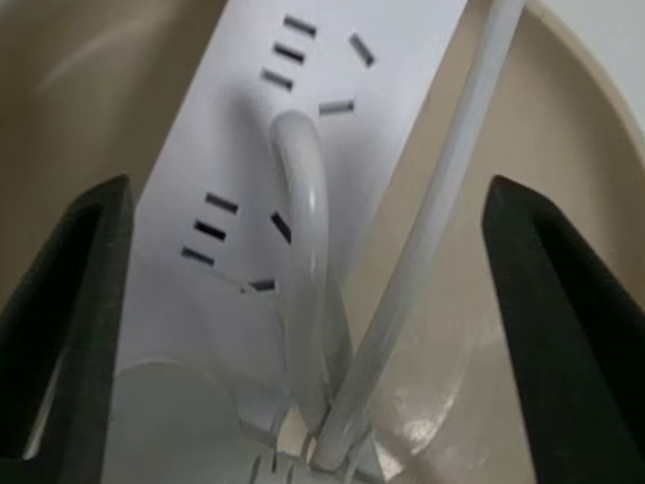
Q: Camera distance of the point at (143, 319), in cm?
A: Close to 17.5cm.
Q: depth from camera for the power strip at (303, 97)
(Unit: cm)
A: About 18.1cm from the camera.
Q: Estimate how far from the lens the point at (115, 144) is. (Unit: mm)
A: It's roughly 243mm from the lens.
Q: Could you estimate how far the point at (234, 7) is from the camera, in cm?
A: The depth is 18.1cm.
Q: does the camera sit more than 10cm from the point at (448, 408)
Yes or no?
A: Yes.
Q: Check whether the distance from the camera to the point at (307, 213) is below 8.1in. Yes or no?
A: Yes.
